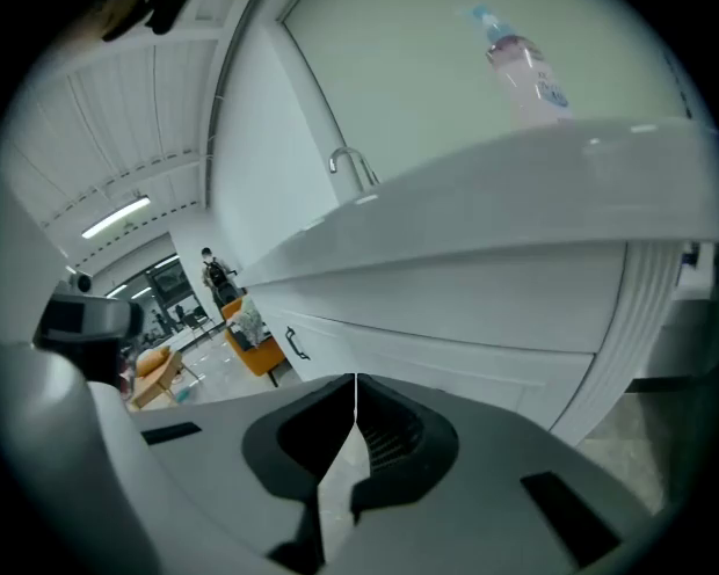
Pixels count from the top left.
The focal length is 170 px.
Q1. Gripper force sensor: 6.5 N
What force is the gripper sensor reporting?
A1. The gripper force sensor reports 6.5 N.

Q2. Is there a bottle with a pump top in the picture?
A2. Yes, there is.

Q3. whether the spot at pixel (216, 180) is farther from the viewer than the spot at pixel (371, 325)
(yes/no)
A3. Yes

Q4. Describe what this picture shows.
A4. A gripper with dark fingers is in front of a white cabinet with a countertop, a faucet and a pump bottle, while a person, an orange chair and a small table appear in the room behind.

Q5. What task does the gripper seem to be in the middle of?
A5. Possibly approaching a sink counter

